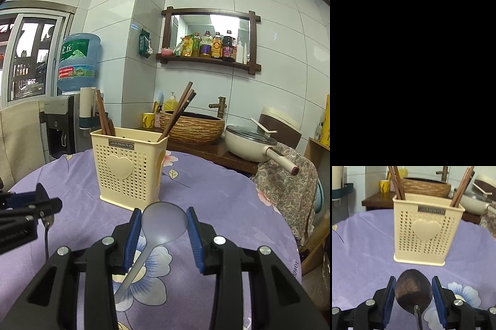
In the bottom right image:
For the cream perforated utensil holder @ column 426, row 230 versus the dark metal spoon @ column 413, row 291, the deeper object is the cream perforated utensil holder.
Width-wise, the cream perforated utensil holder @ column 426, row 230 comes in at 12.9 centimeters.
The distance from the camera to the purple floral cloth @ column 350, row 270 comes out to 25.9 centimeters.
